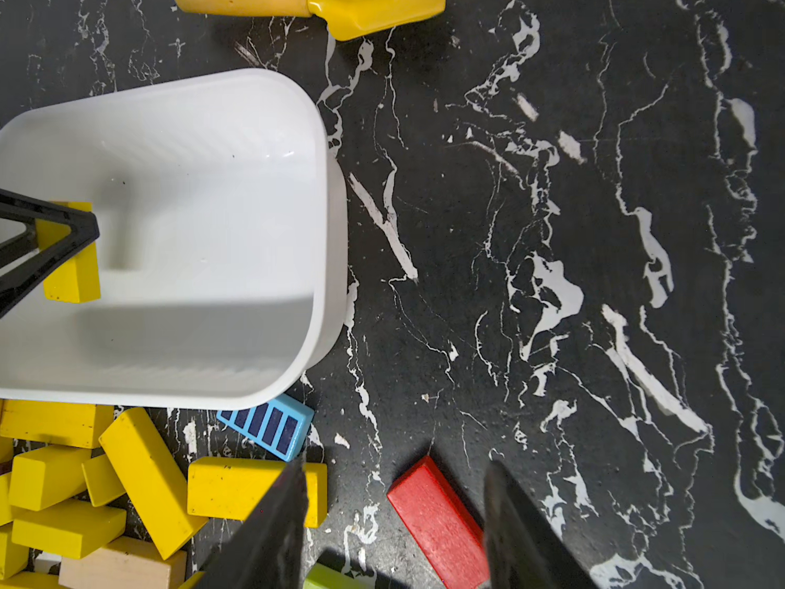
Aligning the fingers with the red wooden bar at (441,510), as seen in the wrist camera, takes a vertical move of 10.1 cm down.
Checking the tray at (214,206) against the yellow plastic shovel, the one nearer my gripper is the tray.
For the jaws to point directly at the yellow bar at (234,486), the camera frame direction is down.
